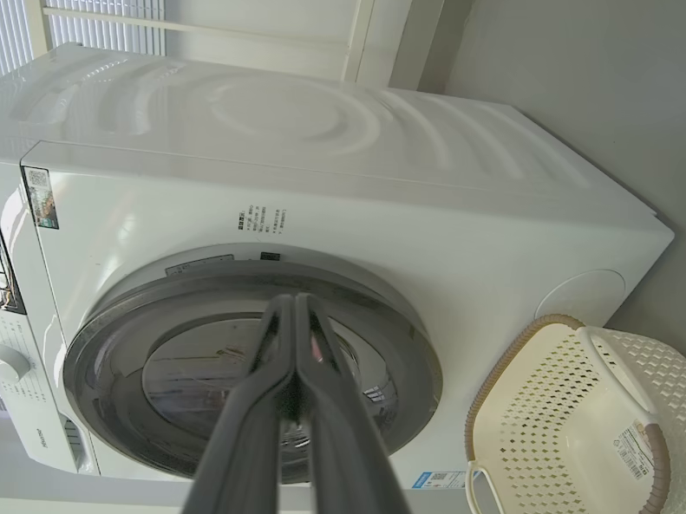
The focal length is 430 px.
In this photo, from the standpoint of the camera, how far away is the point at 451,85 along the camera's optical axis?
1092 mm

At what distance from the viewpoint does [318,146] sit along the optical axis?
50.0 cm

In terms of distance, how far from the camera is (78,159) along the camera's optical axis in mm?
367

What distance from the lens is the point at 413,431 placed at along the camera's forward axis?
62.2 cm

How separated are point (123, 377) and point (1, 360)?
15.4cm

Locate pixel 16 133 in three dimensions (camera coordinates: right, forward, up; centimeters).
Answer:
(-31.9, 37.2, 12.1)

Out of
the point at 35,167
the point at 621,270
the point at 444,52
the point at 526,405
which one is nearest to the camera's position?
the point at 35,167

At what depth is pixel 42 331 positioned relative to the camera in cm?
47.1

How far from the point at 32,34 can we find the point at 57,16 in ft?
0.27

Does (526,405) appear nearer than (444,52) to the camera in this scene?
Yes

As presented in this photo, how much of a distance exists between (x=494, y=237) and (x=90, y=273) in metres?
0.43

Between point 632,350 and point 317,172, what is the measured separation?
0.36 m

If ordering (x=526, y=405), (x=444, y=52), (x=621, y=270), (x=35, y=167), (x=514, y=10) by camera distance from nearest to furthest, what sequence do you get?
(x=35, y=167) → (x=621, y=270) → (x=526, y=405) → (x=514, y=10) → (x=444, y=52)

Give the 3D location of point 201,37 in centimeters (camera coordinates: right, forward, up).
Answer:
(-38.8, 111.3, 60.8)

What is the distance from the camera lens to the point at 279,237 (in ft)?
1.44

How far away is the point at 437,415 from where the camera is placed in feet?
2.25

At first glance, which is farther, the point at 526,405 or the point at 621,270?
the point at 526,405

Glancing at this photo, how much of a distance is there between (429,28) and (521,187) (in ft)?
2.38

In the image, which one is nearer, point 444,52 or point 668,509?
point 668,509

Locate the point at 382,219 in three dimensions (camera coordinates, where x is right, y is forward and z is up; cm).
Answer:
(3.8, 44.4, 3.8)

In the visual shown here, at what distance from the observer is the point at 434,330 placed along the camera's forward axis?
0.56 meters

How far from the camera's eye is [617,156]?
61.9 cm

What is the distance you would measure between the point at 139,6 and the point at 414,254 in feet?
3.52
